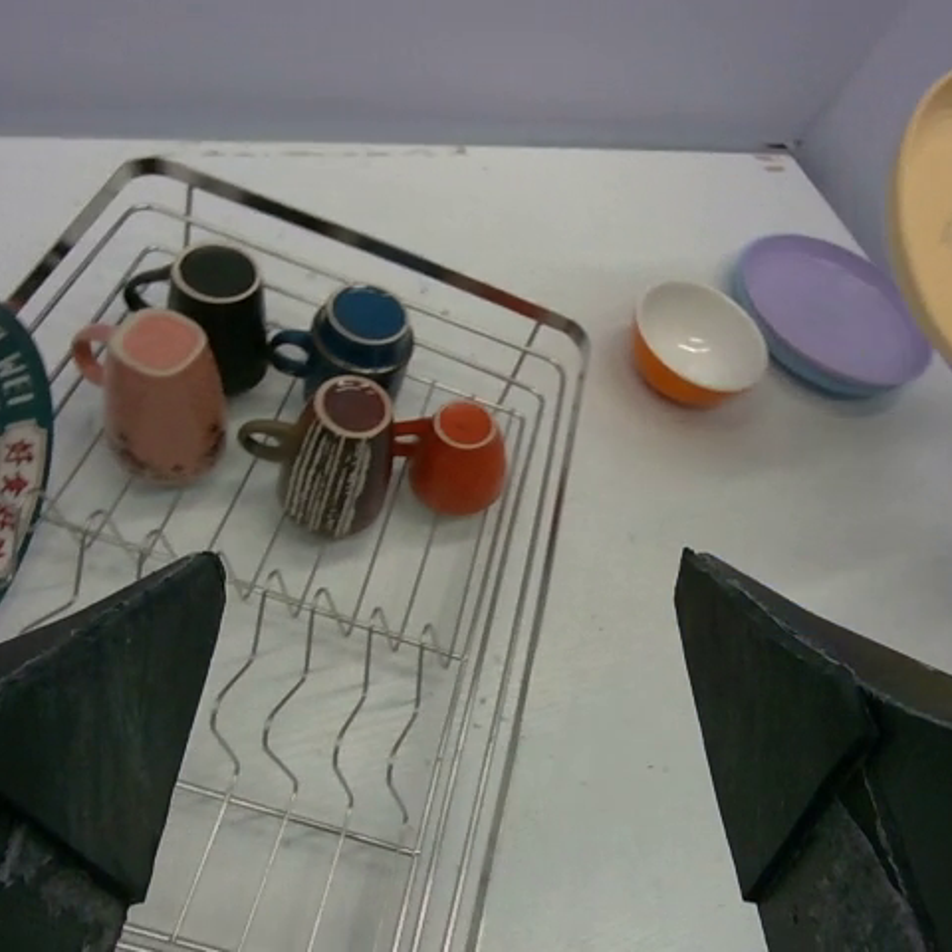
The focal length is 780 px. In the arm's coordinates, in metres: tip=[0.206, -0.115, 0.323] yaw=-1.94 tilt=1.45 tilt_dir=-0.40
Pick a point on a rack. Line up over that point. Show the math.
Rack: at (338, 814)
Going straight down, the gripper lands at: (292, 862)
Error right in the picture: about 0.020 m
Error up in the picture: about 0.025 m
Picture right, in the arm's axes = (cos(yaw), sin(yaw)) = (cos(-1.94), sin(-1.94)) = (-0.361, -0.933)
Picture up, in the arm's axes = (-sin(yaw), cos(yaw)) = (0.933, -0.361)
Move = error right * picture right + error up * picture up = 0.020 * (-0.361, -0.933) + 0.025 * (0.933, -0.361) = (0.016, -0.028) m
New position = tip + move = (0.206, -0.115) + (0.016, -0.028) = (0.222, -0.143) m
Distance to move = sqrt(0.016^2 + (-0.028)^2) = 0.032 m
Lined up before the move (within 0.02 m)? 0.032 >= 0.02, so no
